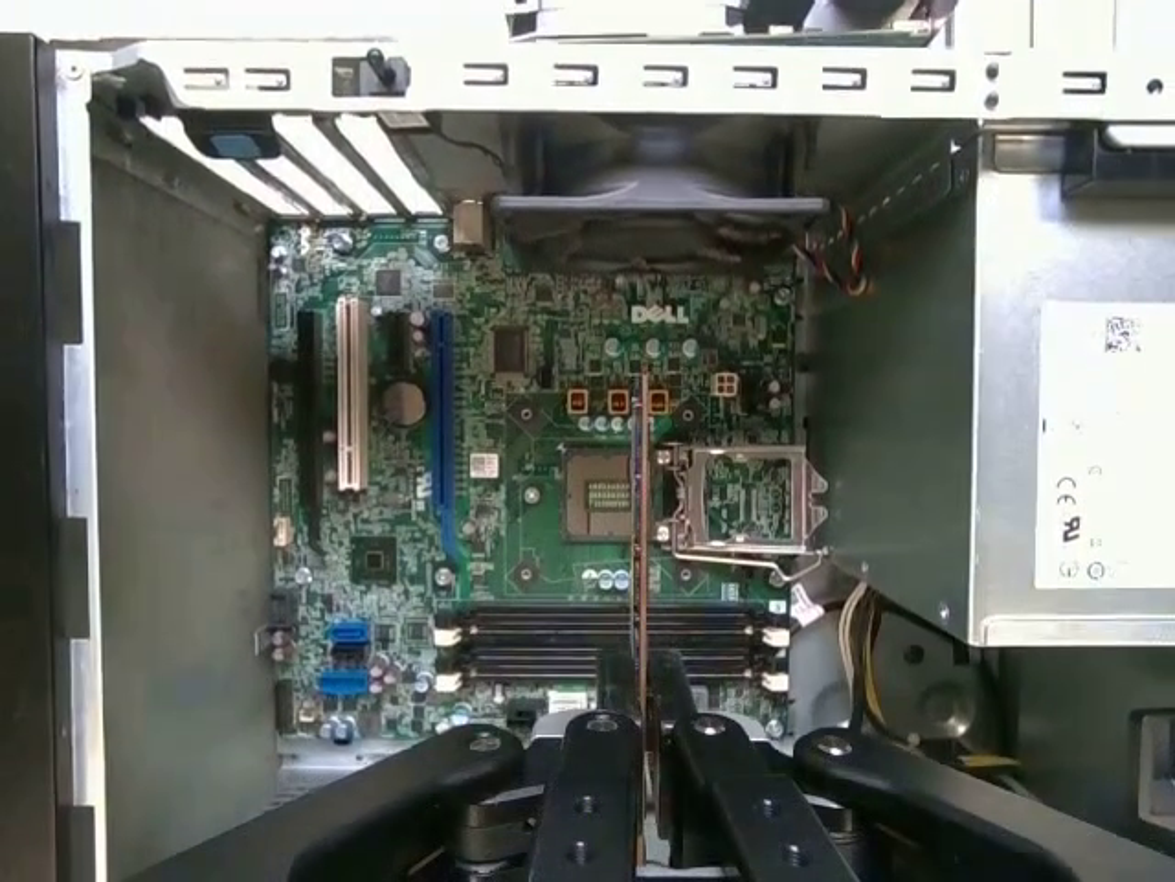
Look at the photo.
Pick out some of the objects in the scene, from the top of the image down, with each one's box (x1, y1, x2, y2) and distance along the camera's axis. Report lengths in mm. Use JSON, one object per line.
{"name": "metal computer case", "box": [57, 40, 1175, 869], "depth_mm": 227}
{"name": "black computer fan", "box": [492, 116, 828, 272], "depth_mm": 196}
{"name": "green motherboard", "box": [259, 220, 795, 741], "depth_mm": 336}

